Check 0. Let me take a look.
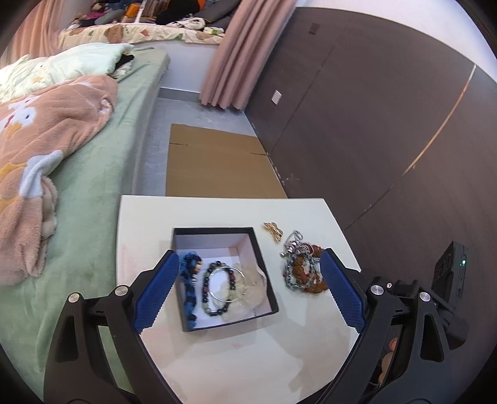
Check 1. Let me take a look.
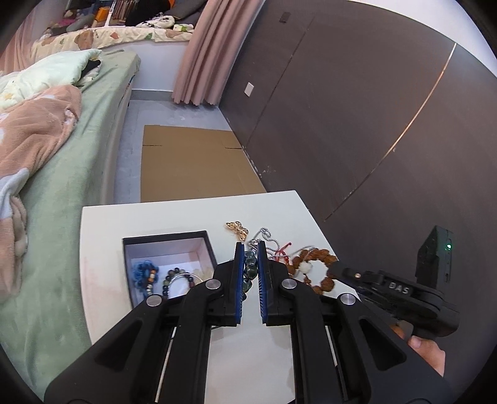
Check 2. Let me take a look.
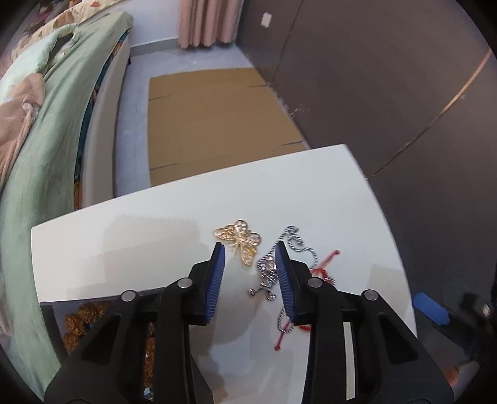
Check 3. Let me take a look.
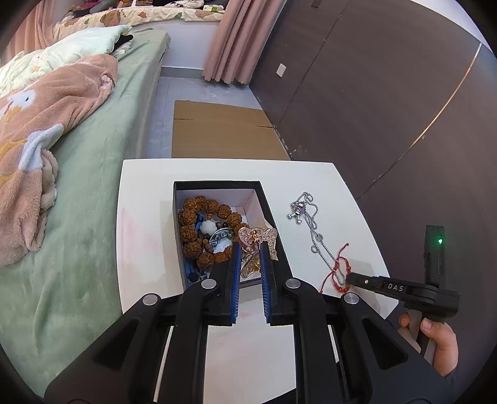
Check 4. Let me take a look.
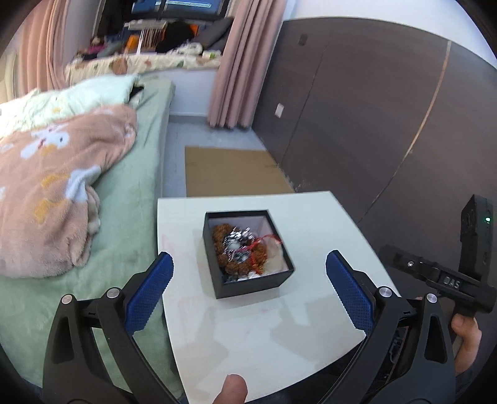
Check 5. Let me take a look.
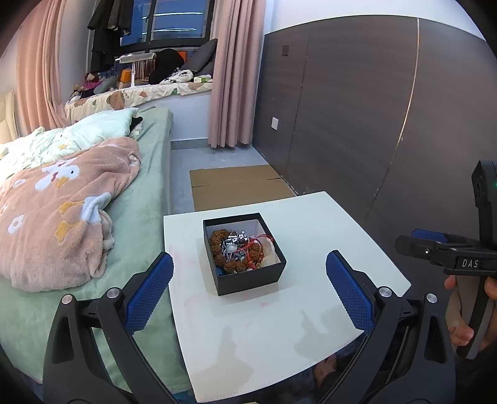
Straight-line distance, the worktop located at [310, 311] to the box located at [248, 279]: 12 cm.
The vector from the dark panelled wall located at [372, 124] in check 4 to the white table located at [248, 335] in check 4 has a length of 89 cm.
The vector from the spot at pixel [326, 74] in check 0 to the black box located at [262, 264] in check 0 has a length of 108 cm.
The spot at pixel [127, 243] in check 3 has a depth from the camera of 19 cm.
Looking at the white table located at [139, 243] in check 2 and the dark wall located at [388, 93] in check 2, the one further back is the dark wall.
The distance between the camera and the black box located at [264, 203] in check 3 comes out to 23 cm.
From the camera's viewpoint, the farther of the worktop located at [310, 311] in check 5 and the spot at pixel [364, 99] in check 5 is the spot at pixel [364, 99] in check 5.
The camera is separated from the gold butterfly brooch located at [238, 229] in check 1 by 32 cm.
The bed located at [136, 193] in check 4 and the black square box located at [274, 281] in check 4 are 31 cm apart.
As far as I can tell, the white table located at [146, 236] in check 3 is 21 cm from the camera.
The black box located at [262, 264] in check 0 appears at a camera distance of 23 cm.
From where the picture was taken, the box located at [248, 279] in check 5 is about 27 cm away.
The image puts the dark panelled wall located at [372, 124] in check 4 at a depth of 68 cm.
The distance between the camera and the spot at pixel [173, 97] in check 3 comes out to 116 cm.
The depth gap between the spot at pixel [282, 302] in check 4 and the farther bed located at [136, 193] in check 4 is 9 cm.
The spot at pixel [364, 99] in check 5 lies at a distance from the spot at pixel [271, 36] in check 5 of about 118 cm.
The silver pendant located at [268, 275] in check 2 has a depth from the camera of 16 cm.
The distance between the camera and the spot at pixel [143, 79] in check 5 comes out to 167 cm.
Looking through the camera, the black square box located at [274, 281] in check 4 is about 25 cm away.
